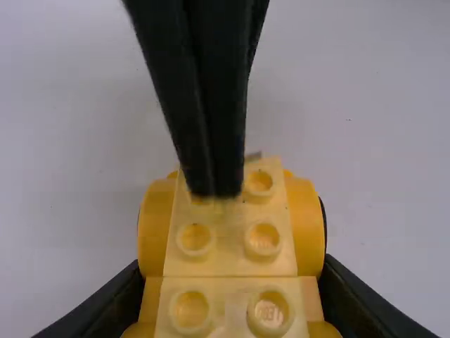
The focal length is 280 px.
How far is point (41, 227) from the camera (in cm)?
11.4
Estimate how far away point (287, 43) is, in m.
0.20
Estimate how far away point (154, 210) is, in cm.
8.3
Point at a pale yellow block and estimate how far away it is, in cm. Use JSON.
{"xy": [241, 236], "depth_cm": 7.1}
